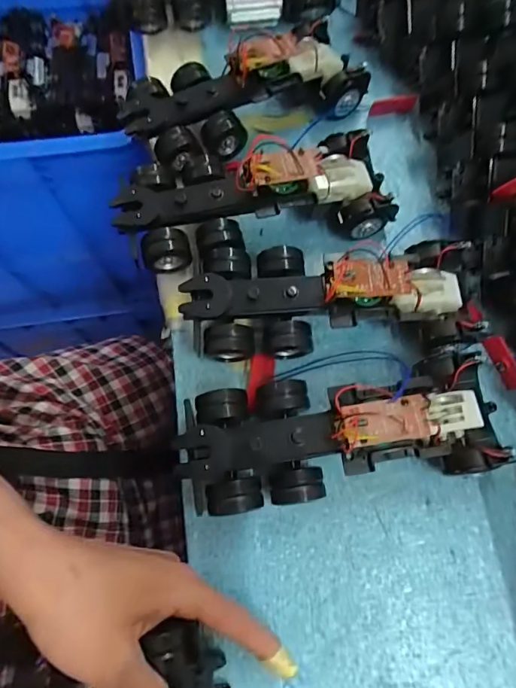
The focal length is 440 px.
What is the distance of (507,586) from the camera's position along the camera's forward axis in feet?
0.87

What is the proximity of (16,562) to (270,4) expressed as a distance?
0.45 m

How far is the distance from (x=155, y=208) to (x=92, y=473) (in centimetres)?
24.9

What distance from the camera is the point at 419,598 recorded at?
262 millimetres

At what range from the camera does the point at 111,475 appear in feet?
1.37

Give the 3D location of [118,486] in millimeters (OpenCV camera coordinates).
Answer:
(-134, 137, 422)

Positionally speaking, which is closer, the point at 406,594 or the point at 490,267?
the point at 406,594

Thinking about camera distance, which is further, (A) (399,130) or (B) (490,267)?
(A) (399,130)

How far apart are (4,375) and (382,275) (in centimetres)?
35.8

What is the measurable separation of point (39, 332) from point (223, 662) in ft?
1.99

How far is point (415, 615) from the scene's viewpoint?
25.9cm

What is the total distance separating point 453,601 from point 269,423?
15.3 centimetres

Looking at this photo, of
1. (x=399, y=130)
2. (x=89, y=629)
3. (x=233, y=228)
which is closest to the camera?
(x=89, y=629)

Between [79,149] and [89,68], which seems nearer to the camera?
[79,149]

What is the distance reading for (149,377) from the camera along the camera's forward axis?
46.6 cm

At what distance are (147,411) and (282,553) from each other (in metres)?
0.24

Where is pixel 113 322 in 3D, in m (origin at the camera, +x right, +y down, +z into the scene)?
(-0.235, -0.035, 0.714)

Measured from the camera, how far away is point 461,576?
0.27 meters

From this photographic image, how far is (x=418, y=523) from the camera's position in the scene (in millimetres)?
275

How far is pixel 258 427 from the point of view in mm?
257

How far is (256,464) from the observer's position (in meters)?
0.25

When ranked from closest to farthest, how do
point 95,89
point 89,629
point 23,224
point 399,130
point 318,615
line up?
point 89,629 < point 318,615 < point 399,130 < point 23,224 < point 95,89

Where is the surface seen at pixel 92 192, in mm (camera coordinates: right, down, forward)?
(-166, -152, 441)
